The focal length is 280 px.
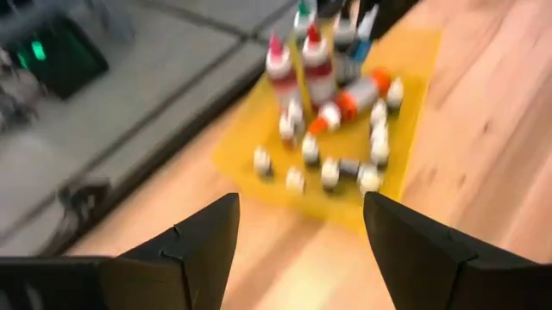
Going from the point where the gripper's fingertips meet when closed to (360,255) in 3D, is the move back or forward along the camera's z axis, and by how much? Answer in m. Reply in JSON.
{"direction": "forward", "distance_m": 0.154}

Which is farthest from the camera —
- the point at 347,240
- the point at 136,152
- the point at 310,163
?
the point at 136,152

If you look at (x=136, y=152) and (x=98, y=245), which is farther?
(x=136, y=152)

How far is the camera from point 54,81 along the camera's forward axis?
2266 millimetres

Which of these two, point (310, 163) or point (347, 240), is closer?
point (347, 240)

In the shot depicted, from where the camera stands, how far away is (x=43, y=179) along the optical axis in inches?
70.76

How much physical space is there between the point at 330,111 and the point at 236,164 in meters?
0.133

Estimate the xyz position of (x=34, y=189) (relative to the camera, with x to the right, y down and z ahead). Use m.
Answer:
(-1.552, 0.206, 1.761)

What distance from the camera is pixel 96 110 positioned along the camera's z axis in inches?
83.53

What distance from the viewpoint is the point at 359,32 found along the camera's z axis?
253 mm

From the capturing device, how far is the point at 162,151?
39.1 centimetres

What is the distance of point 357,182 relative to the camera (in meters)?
0.300

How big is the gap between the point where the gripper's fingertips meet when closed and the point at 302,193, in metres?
0.180

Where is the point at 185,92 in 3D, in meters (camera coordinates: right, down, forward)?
(-0.659, -0.463, 1.984)

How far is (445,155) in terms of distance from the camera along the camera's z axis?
0.302m

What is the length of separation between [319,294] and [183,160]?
0.816 ft

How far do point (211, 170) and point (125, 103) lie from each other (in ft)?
6.748

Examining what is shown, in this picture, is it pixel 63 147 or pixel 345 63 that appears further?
pixel 63 147

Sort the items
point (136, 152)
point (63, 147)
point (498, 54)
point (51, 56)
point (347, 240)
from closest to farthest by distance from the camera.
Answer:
1. point (347, 240)
2. point (498, 54)
3. point (136, 152)
4. point (63, 147)
5. point (51, 56)

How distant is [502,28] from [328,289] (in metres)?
0.434

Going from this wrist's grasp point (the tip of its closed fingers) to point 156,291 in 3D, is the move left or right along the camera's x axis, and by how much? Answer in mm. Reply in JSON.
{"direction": "left", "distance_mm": 32}

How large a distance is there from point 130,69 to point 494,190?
2670 mm

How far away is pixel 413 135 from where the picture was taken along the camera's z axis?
0.324m

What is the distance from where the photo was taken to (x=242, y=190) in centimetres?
32.9

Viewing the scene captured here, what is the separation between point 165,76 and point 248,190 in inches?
84.49

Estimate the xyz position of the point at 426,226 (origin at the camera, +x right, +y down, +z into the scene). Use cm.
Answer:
(4.0, 1.9, 7.5)

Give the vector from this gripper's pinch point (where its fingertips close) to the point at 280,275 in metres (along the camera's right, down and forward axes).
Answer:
(-0.007, 0.095, 0.161)
